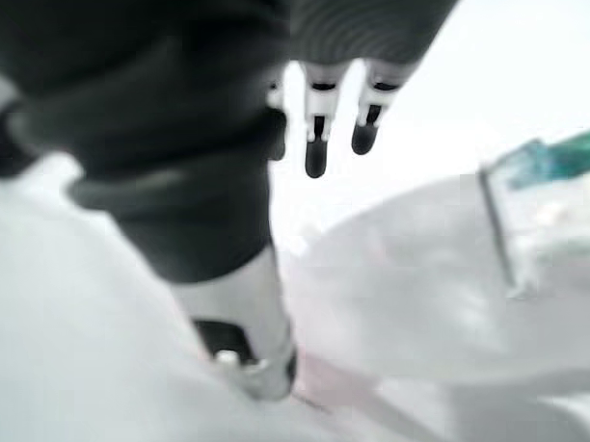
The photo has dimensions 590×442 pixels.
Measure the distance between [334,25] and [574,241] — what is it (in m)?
0.17

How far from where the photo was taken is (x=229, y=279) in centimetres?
5.9

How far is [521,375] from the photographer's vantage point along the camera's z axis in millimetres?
144

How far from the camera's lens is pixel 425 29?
0.264 feet

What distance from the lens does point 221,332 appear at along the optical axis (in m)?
0.07

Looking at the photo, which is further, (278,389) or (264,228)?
(278,389)

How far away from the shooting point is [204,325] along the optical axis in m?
0.07

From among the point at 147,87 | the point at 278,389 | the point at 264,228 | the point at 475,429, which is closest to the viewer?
the point at 147,87

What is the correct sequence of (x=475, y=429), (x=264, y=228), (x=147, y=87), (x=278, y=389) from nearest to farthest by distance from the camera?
(x=147, y=87)
(x=264, y=228)
(x=278, y=389)
(x=475, y=429)

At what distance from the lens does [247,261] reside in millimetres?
60

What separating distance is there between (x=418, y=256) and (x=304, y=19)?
0.535 feet

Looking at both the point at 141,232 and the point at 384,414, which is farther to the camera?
the point at 384,414

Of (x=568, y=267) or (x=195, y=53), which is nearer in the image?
(x=195, y=53)

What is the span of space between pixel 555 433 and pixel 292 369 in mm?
117

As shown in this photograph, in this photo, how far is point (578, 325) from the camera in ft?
0.50

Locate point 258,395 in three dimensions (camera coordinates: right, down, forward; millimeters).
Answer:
(-11, 52, 89)

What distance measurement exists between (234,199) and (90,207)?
0.02 metres

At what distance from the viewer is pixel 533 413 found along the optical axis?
129mm

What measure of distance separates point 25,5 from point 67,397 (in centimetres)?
15.4

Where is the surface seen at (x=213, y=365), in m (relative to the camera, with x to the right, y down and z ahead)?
(-0.022, 0.038, 0.078)

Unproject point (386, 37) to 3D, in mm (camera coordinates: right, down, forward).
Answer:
(23, -47, 82)

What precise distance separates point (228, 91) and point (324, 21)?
0.05 m

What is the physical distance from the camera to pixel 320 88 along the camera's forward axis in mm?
120
